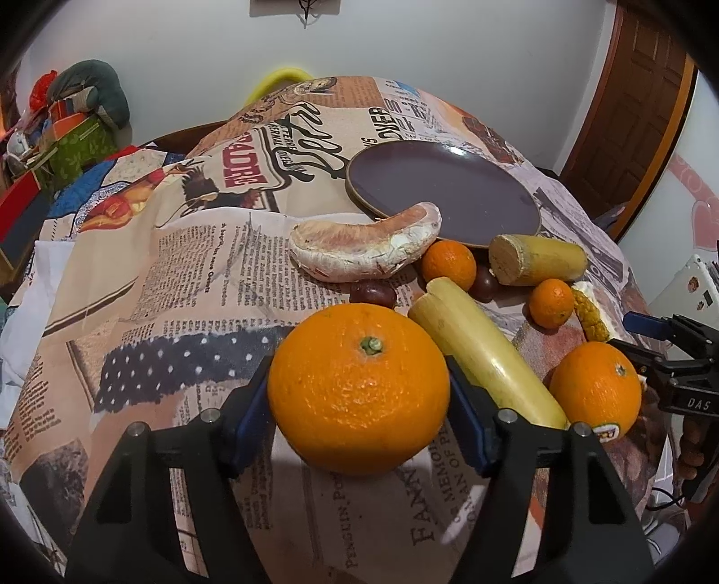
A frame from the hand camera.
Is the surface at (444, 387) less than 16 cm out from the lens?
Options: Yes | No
Yes
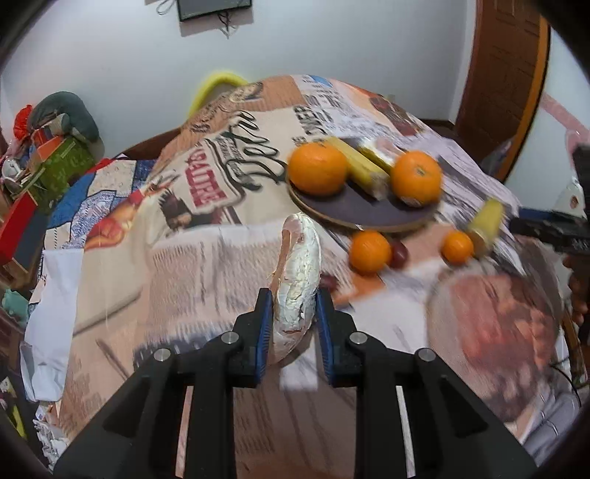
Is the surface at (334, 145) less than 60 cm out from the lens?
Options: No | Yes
Yes
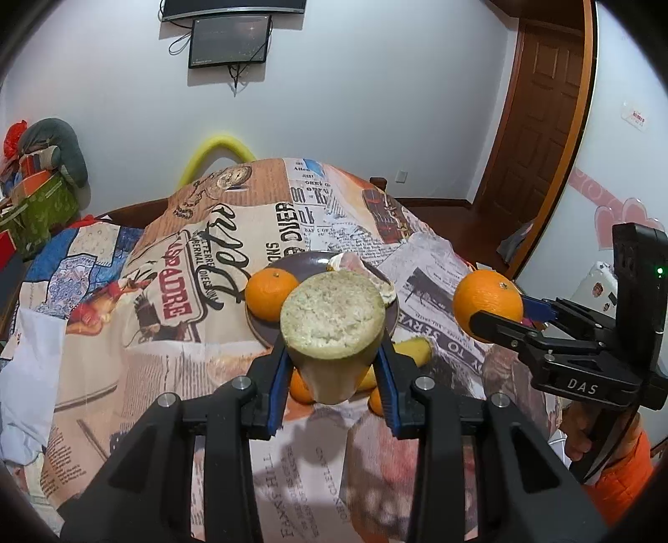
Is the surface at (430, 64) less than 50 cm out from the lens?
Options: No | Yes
No
